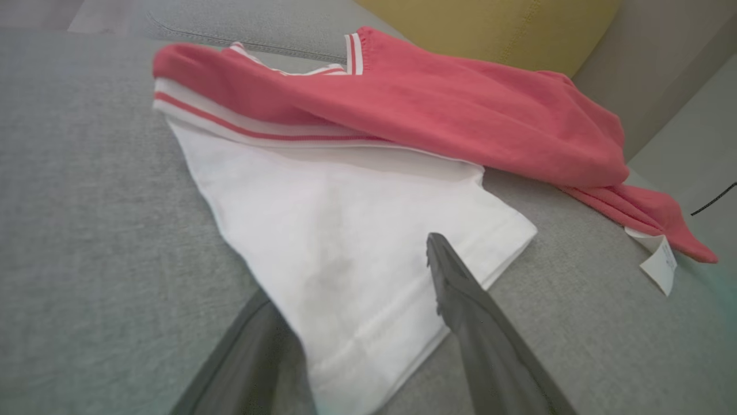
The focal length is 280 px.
Of the spot at (415, 57) and the spot at (420, 27), the one with the larger depth is the spot at (420, 27).
Of the pair the spot at (639, 394) and the spot at (595, 94), the one farther out is the spot at (595, 94).
In this image, the depth of the spot at (409, 32) is roughly sixty-four centimetres.
The nearer to the camera, of the spot at (437, 16) and the spot at (312, 15), is the spot at (312, 15).
In the real scene, the spot at (595, 94) and the spot at (415, 57) are separated by sixty-six centimetres, point to point.
distance from the spot at (312, 15) to the spot at (639, 394) is roughly sixty centimetres
